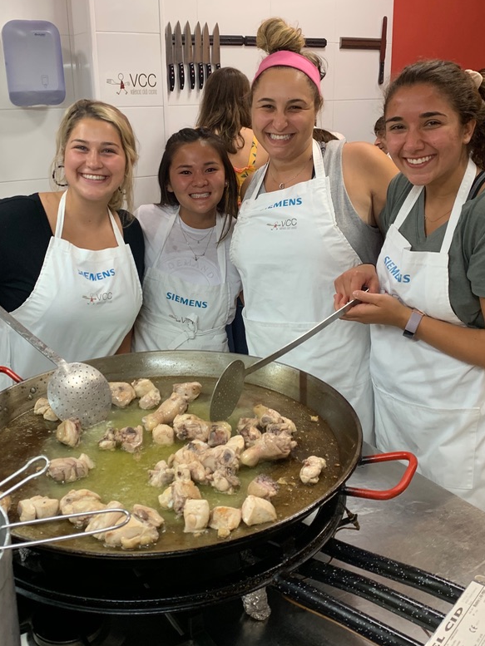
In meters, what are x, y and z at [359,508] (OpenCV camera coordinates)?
(0.24, 0.38, 1.33)

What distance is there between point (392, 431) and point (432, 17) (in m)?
4.09

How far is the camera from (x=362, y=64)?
4.49m

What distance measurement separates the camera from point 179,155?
7.00 ft

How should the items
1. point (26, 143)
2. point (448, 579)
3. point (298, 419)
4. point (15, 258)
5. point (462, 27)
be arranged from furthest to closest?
point (462, 27) > point (26, 143) > point (15, 258) > point (298, 419) > point (448, 579)

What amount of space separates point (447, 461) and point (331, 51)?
3.43 metres

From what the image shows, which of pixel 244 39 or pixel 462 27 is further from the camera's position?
pixel 462 27

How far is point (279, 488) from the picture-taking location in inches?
48.8

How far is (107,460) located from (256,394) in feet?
1.39

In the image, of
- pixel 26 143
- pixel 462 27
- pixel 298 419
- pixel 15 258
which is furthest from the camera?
pixel 462 27

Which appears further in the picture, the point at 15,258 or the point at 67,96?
the point at 67,96

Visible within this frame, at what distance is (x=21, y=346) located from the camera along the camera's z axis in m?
1.94

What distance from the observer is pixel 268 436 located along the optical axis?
1330mm

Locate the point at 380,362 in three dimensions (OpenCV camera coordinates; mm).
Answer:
(388, 109, 1816)

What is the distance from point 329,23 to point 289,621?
4105mm

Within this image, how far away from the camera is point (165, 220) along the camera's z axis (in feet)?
7.30

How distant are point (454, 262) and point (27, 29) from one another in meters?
2.67

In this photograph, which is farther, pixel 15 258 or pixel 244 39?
pixel 244 39

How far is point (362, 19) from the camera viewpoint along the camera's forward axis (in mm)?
4418

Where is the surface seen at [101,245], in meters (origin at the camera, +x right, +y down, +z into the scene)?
(-0.44, -0.24, 1.98)

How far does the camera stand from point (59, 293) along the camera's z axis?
6.12 feet

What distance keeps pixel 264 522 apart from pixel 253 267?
106cm

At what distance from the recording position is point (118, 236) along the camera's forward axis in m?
2.03
